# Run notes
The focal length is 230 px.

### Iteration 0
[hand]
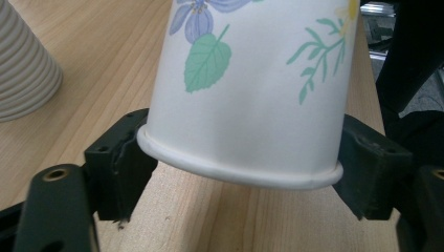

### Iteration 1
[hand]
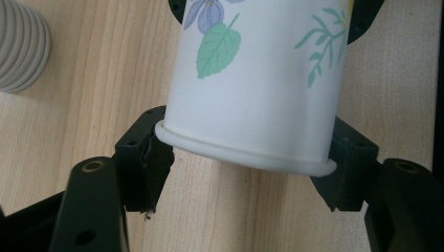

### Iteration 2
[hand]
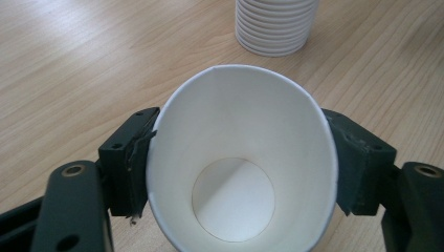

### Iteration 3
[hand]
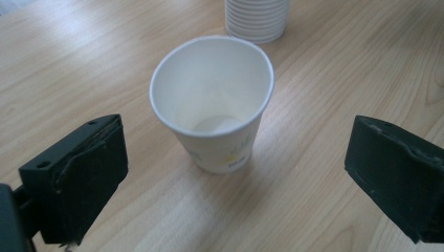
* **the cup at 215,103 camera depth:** 19.5 cm.
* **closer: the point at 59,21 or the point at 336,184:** The point at 336,184.
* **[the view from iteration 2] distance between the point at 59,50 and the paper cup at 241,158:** 22.8 cm.
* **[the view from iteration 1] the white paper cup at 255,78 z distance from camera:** 4.9 cm.
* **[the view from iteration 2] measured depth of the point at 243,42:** 21.8 cm.
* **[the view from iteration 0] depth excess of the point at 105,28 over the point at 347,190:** 15.0 cm.
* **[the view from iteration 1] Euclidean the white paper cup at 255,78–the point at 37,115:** 19.6 cm.
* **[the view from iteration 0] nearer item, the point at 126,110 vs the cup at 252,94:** The cup at 252,94.
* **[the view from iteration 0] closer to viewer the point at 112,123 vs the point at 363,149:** The point at 363,149.
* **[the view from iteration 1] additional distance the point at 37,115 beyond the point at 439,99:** 5.2 cm.
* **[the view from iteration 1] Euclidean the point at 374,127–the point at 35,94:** 23.8 cm.
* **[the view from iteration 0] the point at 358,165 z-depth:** 7.8 cm.
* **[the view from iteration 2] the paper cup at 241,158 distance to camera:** 14.3 cm.
